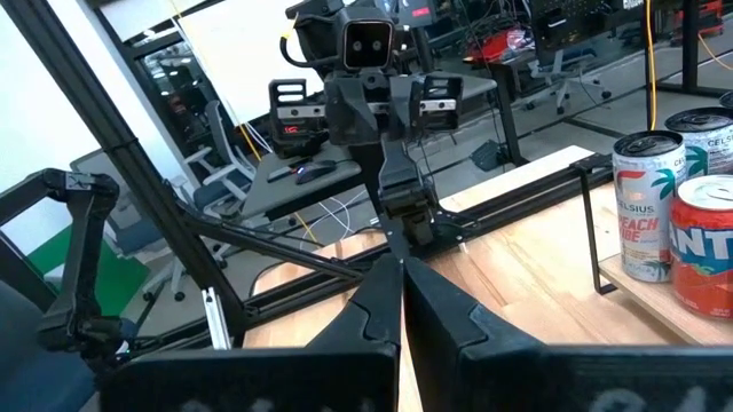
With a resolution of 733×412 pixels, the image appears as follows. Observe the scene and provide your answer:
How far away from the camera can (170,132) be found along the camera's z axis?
3.296 metres

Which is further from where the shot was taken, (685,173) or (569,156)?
(569,156)

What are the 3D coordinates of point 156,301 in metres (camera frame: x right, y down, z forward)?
(-1.702, 0.748, 2.889)

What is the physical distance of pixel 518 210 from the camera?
67.9 cm

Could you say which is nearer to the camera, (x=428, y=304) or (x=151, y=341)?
(x=428, y=304)

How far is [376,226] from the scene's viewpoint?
830 mm

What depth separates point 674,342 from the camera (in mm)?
387

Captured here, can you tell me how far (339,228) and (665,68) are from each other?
298.9 cm

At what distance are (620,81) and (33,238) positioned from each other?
463.1cm

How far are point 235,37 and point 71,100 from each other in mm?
2861

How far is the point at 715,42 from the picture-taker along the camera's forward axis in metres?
3.138

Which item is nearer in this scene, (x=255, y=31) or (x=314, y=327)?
(x=314, y=327)

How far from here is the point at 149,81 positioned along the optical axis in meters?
3.190

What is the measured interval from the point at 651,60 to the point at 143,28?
3.600 meters

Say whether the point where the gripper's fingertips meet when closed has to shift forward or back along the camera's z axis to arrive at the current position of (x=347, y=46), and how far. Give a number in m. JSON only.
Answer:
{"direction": "forward", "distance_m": 0.235}

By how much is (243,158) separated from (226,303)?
2.483 metres

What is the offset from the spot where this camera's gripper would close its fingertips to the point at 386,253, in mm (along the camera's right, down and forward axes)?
(14, 70, 590)

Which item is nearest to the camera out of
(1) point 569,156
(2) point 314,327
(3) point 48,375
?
(2) point 314,327

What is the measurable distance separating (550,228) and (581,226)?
0.150ft

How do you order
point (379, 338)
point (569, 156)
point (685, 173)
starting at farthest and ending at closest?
1. point (569, 156)
2. point (685, 173)
3. point (379, 338)

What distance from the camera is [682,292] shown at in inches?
13.89

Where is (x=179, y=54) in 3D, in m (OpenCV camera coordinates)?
(-1.646, -1.288, 3.123)

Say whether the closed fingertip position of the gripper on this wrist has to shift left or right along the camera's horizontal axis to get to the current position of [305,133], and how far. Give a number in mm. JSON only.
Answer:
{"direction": "left", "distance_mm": 76}

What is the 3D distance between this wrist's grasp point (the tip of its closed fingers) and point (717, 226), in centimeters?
32.7

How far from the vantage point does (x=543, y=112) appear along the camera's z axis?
132.95 inches

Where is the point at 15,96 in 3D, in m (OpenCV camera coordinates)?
(-2.403, -0.735, 2.472)

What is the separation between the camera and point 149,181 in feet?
1.767
